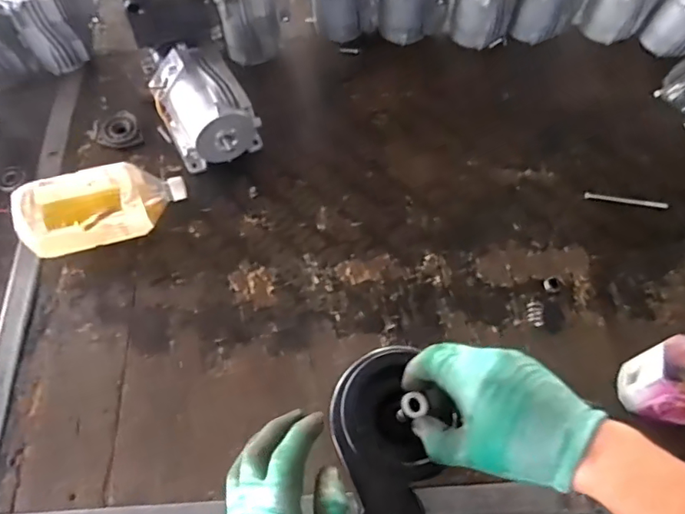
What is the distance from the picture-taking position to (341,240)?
2.424 feet

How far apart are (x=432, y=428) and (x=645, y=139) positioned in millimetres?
709

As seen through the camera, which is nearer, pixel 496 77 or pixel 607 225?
pixel 607 225

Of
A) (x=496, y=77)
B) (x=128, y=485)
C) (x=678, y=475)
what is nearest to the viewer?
(x=678, y=475)

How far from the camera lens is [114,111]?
2.688 ft

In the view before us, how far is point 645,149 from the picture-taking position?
2.777 ft

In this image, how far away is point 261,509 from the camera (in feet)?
1.106

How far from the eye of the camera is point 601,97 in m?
0.899

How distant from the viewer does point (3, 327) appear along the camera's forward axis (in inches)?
25.74

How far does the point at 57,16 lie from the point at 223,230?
1.321 feet

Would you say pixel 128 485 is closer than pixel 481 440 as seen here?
No

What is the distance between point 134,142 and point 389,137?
0.399m

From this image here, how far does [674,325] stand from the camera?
0.697 m

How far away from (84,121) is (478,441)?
2.443 feet

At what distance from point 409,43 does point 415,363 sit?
2.239 feet

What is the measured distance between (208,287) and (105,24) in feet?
1.719

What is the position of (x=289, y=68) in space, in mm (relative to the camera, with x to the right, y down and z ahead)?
(-89, -318, 879)

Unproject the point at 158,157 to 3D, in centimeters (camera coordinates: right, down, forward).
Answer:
(-27.9, -14.9, 78.3)

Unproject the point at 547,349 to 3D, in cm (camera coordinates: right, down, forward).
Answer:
(27.8, 12.5, 69.1)

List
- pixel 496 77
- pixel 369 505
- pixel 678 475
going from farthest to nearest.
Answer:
pixel 496 77
pixel 369 505
pixel 678 475

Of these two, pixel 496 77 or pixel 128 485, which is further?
pixel 496 77

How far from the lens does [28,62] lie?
84.1 centimetres

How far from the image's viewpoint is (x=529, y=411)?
0.356 m
